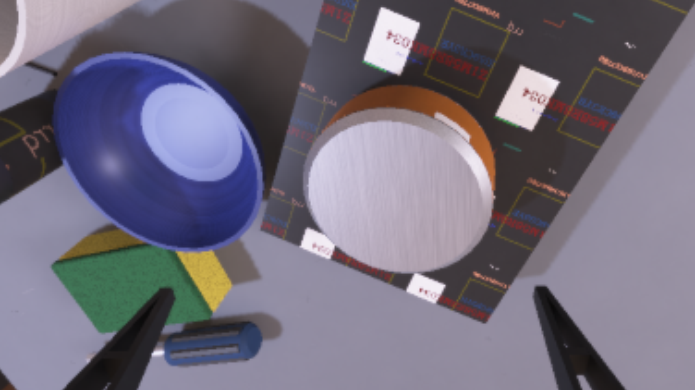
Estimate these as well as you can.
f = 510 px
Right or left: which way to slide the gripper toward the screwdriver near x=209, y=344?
Left.
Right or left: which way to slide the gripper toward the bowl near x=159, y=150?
Left.
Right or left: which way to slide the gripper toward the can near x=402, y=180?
Right.
